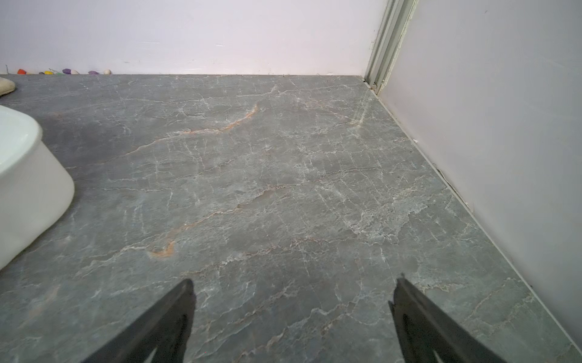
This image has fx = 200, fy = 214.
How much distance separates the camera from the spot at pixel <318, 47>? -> The depth is 36.0 centimetres.
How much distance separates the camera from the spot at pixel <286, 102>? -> The depth is 33.4 centimetres.
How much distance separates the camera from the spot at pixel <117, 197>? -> The depth is 19.4 centimetres.
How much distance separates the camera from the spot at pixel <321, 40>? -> The depth is 35.3 centimetres.
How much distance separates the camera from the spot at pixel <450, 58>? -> The depth is 29.8 centimetres.
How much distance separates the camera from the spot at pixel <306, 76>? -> The depth is 39.4 centimetres.
